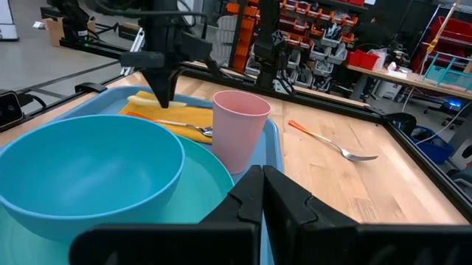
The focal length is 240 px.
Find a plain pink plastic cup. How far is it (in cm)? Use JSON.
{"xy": [230, 125], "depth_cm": 30.1}
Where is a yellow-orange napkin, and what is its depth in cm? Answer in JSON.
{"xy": [195, 116], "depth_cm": 47.2}
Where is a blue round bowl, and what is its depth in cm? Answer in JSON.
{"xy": [91, 169], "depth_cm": 26.8}
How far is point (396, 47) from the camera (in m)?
2.357
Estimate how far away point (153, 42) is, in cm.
36.7
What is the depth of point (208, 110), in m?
0.504
